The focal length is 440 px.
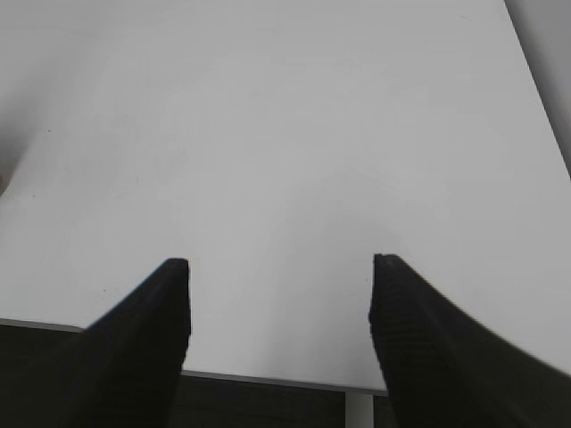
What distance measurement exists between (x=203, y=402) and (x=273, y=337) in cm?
79.3

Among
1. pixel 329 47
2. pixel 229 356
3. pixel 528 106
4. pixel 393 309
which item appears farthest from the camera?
pixel 329 47

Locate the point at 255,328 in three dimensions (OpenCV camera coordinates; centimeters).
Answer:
(-2.6, 10.5, 35.0)

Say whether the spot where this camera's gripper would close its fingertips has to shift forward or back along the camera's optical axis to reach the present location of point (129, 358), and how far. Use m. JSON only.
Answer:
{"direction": "back", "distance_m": 0.046}

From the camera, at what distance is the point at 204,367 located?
33.2 cm

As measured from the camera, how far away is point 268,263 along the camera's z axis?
383 mm

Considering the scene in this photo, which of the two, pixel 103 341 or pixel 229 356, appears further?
pixel 229 356

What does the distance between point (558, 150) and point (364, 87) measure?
21.7cm

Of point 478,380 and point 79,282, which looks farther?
point 79,282

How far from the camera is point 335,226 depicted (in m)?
0.407

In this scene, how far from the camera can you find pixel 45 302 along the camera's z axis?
14.12 inches

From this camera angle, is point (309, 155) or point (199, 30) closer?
point (309, 155)

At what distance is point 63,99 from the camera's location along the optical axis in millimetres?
494

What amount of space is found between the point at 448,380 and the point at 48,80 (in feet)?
1.828

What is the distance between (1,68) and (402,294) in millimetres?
585

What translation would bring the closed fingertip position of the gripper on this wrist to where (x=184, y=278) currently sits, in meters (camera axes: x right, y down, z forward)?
(-0.025, -0.005, -0.011)

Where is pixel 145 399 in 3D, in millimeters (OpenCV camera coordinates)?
(-27, 39, 85)

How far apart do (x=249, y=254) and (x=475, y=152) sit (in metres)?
0.260

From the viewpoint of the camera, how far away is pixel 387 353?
107 millimetres

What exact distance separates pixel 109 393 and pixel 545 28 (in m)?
0.685

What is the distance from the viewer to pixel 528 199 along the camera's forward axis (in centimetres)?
42.9

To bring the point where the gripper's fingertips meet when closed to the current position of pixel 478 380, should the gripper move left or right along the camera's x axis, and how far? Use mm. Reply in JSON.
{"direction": "right", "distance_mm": 30}

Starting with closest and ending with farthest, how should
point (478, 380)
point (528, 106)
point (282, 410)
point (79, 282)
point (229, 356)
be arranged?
point (478, 380)
point (229, 356)
point (79, 282)
point (528, 106)
point (282, 410)

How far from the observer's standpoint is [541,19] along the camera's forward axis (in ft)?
1.957

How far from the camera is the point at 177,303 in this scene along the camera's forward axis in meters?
0.104

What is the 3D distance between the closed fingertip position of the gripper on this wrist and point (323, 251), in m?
0.273

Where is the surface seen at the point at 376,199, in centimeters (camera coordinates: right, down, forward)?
(8.7, 0.1, 42.5)
